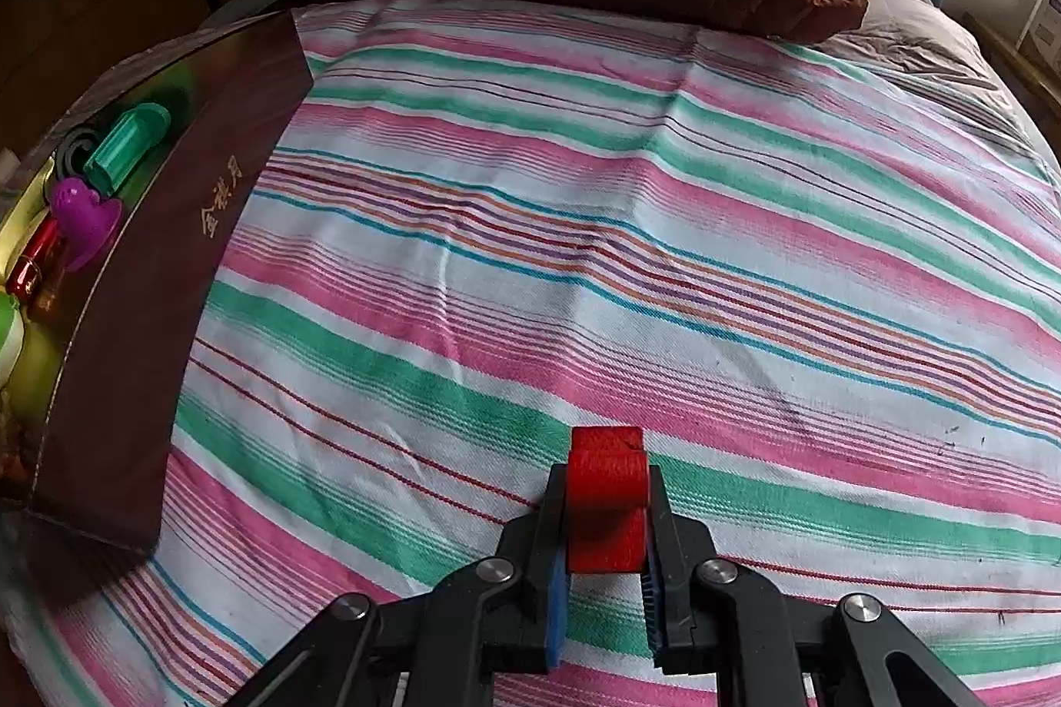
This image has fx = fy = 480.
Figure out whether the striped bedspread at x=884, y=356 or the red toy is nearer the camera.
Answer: the red toy
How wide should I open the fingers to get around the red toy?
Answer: 16 millimetres
